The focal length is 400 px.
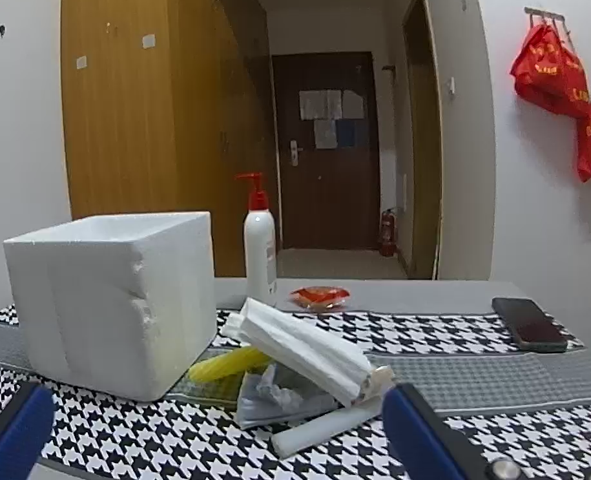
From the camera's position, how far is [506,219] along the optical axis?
136.1 centimetres

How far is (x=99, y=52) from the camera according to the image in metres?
1.506

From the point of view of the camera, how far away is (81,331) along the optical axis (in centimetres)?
33.0

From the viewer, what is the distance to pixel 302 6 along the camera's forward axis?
365.1 centimetres

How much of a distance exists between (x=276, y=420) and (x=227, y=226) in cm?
203.7

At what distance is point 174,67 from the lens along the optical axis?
5.059 feet

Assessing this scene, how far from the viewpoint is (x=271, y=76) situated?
3884mm

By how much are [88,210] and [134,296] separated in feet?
5.283

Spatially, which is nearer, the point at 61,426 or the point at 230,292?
the point at 61,426

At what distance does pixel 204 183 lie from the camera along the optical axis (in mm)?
1928

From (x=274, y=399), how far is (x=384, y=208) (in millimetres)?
3886

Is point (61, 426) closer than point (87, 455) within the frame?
No

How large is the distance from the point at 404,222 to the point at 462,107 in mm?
1815

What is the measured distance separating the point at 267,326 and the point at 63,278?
0.640 ft

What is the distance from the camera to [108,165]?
161.8 cm

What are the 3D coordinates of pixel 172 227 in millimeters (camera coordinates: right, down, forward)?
(-118, -13, 369)

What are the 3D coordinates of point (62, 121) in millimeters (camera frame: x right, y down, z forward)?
(-1075, -592, 1587)

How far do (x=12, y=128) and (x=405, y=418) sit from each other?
1.721 m

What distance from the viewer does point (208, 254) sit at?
456 millimetres

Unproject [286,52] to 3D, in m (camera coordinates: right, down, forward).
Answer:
(-0.022, -1.957, 3.829)

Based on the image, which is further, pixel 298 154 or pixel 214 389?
pixel 298 154

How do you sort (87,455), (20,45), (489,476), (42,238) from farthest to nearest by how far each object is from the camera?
(20,45), (42,238), (87,455), (489,476)

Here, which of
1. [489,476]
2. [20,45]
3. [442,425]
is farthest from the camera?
[20,45]
